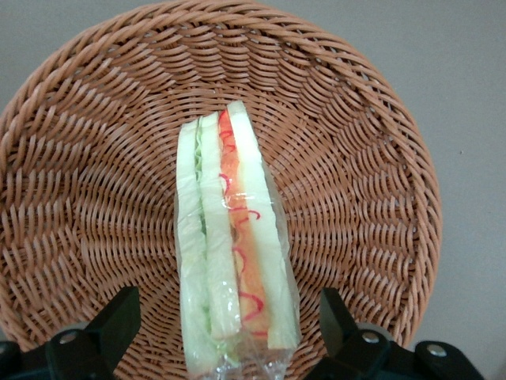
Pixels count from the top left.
Aligning the TCP with the basket weave at (356, 158) requires a shift to the right.
Along the tool axis, the basket weave at (356, 158) sits beyond the tool tip by 7.0 centimeters.
The distance between the lens and the sandwich at (229, 253) is 13.8 centimeters.
